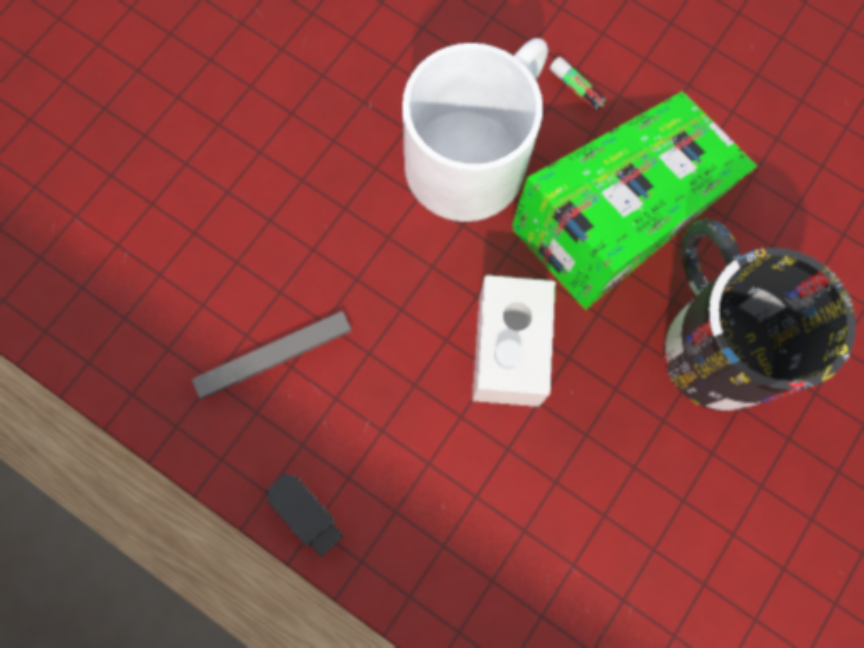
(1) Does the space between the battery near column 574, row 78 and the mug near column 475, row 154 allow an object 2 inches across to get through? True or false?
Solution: false
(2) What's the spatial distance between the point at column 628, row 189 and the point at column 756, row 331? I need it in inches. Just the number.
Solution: 5
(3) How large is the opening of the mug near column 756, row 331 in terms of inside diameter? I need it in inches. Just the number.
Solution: 3
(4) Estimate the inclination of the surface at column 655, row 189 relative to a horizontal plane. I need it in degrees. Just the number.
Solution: 27
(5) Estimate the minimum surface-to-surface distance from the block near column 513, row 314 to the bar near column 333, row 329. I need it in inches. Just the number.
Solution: 3
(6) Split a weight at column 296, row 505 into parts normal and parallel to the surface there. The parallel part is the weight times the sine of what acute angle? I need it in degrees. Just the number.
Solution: 0
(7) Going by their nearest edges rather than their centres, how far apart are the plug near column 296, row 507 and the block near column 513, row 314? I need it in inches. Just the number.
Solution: 4
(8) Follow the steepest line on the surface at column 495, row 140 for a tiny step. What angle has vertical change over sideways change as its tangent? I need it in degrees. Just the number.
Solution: 0
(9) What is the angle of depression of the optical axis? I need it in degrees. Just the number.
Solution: 76
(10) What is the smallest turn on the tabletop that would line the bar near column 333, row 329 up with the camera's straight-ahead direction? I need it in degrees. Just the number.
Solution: 60
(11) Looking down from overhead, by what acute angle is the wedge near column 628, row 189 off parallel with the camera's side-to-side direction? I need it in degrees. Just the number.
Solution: 40
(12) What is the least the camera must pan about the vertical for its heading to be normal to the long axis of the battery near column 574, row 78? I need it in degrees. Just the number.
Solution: 47
